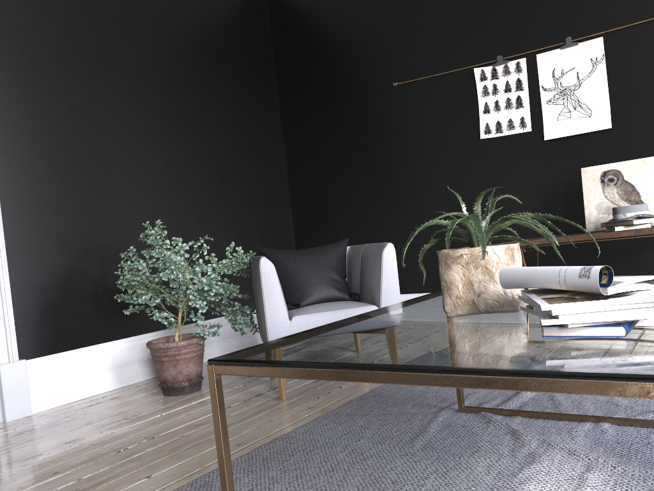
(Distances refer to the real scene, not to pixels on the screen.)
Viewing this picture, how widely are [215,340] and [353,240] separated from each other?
1562mm

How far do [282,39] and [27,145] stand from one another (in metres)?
2.87

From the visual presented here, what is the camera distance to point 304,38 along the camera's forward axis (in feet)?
17.9

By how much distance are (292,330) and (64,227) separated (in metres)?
1.78

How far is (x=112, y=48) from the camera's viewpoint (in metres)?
4.17

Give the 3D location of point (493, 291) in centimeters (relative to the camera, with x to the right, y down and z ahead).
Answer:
(46, 10, 157)

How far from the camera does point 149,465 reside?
2.32 meters

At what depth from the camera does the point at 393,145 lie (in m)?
4.98

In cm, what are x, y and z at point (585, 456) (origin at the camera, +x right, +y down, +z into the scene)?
(86, 67, 189)

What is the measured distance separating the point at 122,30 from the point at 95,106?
682 millimetres

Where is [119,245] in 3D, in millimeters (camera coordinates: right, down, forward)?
(-1494, -84, 4082)

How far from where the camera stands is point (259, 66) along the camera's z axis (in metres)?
5.49

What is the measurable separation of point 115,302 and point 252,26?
3.02 m

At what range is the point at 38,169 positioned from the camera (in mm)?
3644

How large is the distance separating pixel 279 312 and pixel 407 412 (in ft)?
2.93

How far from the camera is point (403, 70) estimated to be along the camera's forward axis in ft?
16.0

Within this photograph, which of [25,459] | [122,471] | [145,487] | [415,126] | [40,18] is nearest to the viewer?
[145,487]

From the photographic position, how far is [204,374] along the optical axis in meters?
4.09

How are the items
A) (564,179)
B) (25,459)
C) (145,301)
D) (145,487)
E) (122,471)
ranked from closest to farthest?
(145,487), (122,471), (25,459), (145,301), (564,179)

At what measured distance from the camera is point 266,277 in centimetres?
309

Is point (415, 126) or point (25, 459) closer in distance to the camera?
point (25, 459)

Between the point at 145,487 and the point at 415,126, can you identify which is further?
the point at 415,126
